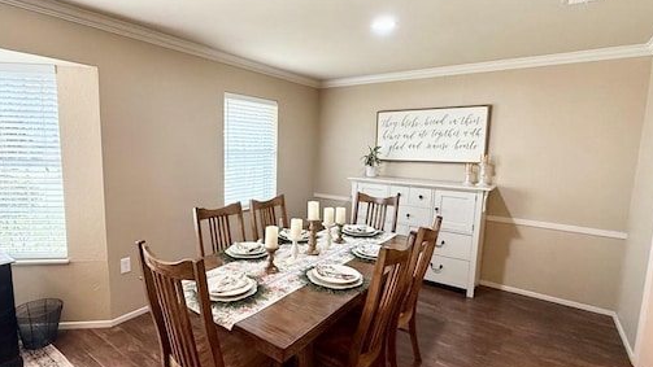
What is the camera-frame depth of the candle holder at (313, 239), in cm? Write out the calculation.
Edge pixels: (315, 220), (313, 255)
Actual size parallel to the image plane ~ 24.9 cm
Apparent size = sqrt((315 - 313)**2 + (255 - 220)**2) = 35 px
Focal length ~ 330 px
Distance from the camera = focal length * actual size / apparent size = 330 * 24.9 / 35 = 234.8 cm
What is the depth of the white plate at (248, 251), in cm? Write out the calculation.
Edge pixels: (224, 251), (266, 251)
Actual size parallel to the image plane ~ 29.0 cm
Apparent size = 266 - 224 = 42 px
Distance from the camera = focal length * actual size / apparent size = 330 * 29.0 / 42 = 227.9 cm
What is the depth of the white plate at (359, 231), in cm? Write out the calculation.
Edge pixels: (342, 230), (379, 231)
Actual size parallel to the image plane ~ 31.1 cm
Apparent size = sqrt((379 - 342)**2 + (231 - 230)**2) = 37 px
Distance from the camera = focal length * actual size / apparent size = 330 * 31.1 / 37 = 277.4 cm
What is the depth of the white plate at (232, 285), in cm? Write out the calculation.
Edge pixels: (207, 288), (257, 284)
Actual size parallel to the image plane ~ 26.4 cm
Apparent size = sqrt((257 - 207)**2 + (288 - 284)**2) = 50 px
Distance from the camera = focal length * actual size / apparent size = 330 * 26.4 / 50 = 174.2 cm
